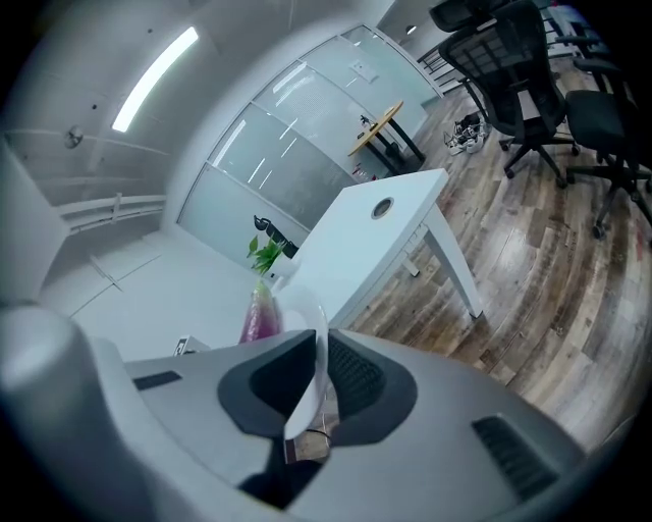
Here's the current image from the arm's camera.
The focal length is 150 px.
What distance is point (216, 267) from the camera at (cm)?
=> 202.5cm
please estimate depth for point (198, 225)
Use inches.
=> 80.7in
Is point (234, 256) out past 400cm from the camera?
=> No
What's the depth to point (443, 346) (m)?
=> 0.617m
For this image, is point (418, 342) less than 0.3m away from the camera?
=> No
